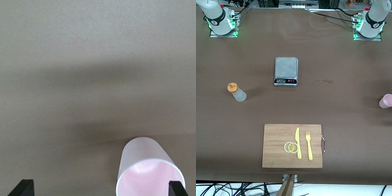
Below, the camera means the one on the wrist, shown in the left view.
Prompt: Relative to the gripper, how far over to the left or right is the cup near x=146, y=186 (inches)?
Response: 2in right.

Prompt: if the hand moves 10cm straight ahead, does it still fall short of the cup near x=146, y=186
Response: Yep.

